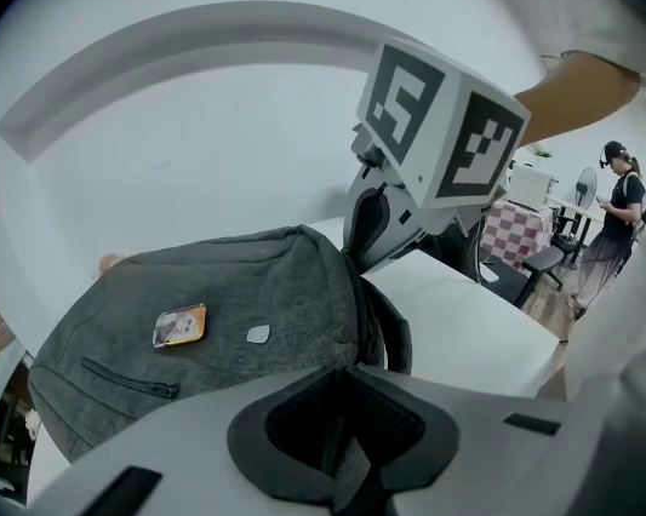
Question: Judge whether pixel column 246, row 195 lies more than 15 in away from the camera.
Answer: Yes.

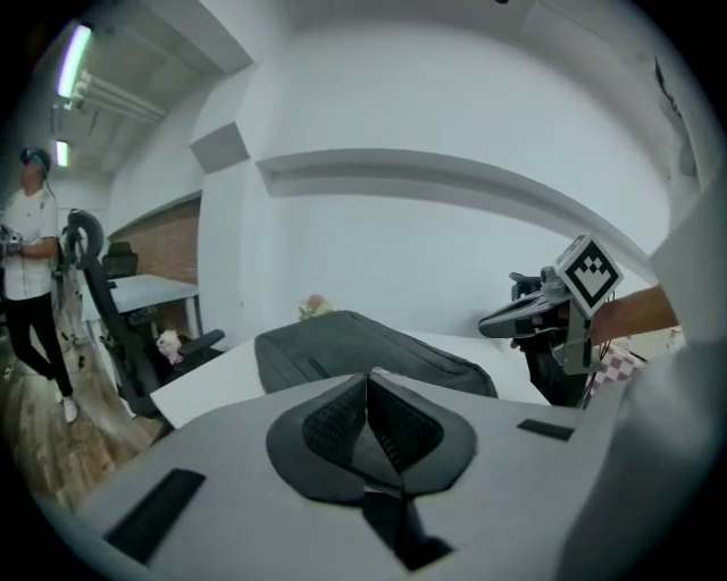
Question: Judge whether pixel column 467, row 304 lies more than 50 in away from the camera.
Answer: No.

